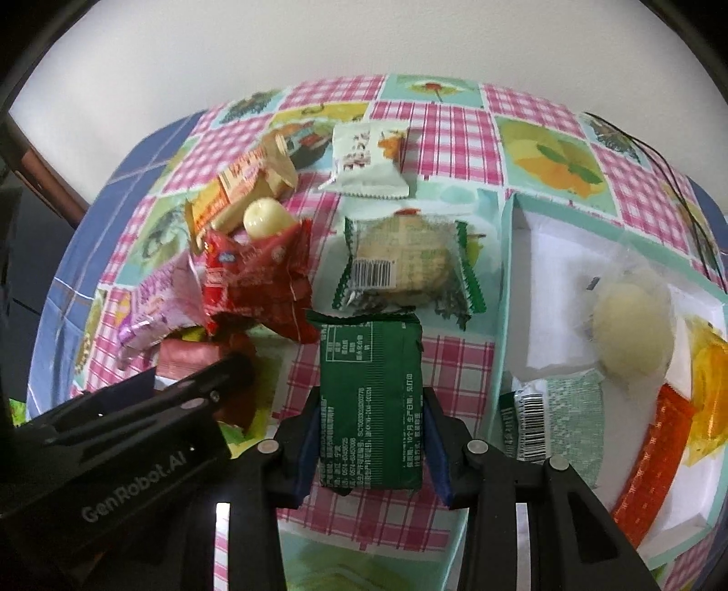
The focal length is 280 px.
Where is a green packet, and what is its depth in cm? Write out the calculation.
Location: (370, 356)
Opposite edges: (321, 400), (422, 400)
Span in pixels = 422 - 321 = 101 px
Actual span ≈ 3.8 cm
Depth = focal length · actual span / span in pixels = 280 · 3.8 / 101 = 10.5 cm
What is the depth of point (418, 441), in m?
0.10
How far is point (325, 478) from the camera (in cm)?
9.1
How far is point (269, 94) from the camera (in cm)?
28.4
